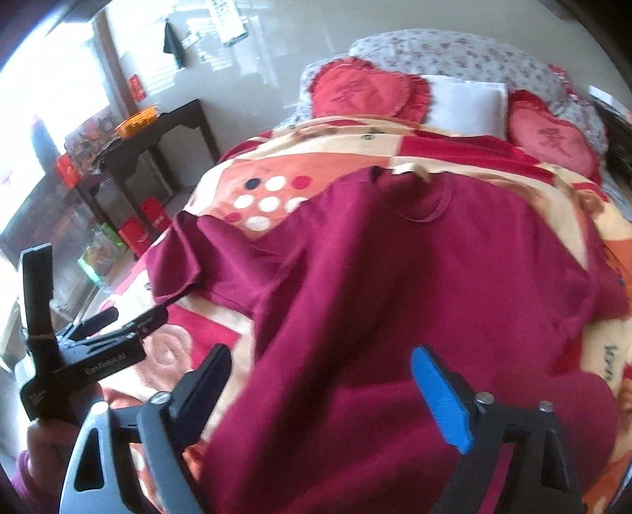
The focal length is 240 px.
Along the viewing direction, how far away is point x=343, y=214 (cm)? Estimated at 24.7 centimetres.
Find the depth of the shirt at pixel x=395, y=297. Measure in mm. Close to 212 millimetres.
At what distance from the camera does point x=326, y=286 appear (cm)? The camera is 20.4 centimetres from point x=326, y=286.
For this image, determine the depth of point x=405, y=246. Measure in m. It's 0.234 metres away.
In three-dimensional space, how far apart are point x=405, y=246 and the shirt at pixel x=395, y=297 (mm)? ~57 millimetres
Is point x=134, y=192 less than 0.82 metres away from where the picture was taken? nope
